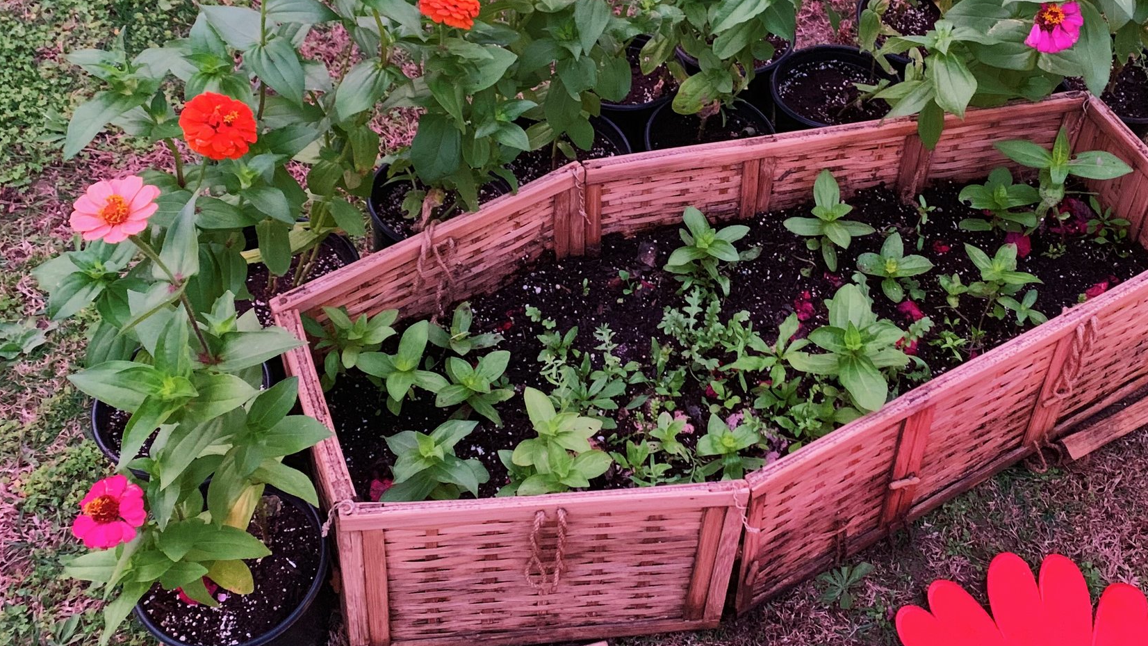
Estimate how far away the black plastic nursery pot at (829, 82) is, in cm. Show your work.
Edges: (771, 77), (885, 76)
Physical size ≈ 31.6 cm
Size in the image = sqrt((885 - 771)^2 + (77 - 76)^2) = 114 px
Focal length ≈ 1120 px
Depth = focal length * physical size / size in the image = 1120 * 31.6 / 114 = 310.5 cm
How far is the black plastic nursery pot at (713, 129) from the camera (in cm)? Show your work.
Edges: (645, 140), (772, 123)
Physical size ≈ 34.3 cm
Size in the image = sqrt((772 - 645)^2 + (140 - 123)^2) = 128 px
Depth = focal length * physical size / size in the image = 1120 * 34.3 / 128 = 300.1 cm
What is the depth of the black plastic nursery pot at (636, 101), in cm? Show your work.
Edges: (643, 35), (633, 150)
Physical size ≈ 30.8 cm
Size in the image = sqrt((643 - 633)^2 + (150 - 35)^2) = 115 px
Depth = focal length * physical size / size in the image = 1120 * 30.8 / 115 = 300.0 cm
